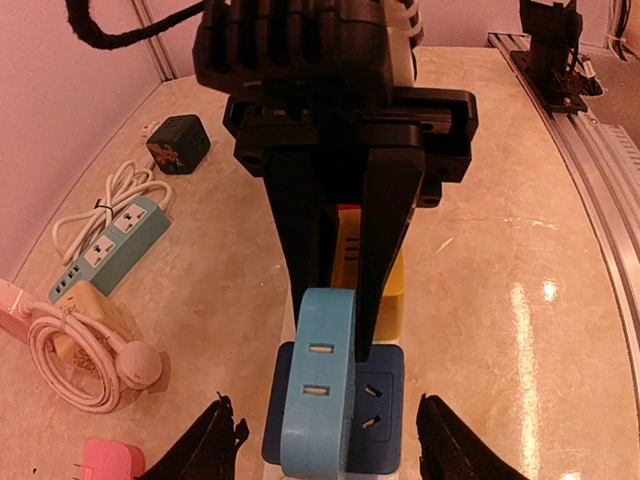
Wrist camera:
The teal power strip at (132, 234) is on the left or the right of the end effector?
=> It's left for the teal power strip at (132, 234).
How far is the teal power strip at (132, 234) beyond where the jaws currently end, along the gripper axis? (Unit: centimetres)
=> Approx. 23.7 centimeters.
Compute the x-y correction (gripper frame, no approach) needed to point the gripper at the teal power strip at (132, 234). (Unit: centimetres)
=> It's 19.4 centimeters left and 5.2 centimeters down in the gripper's frame.
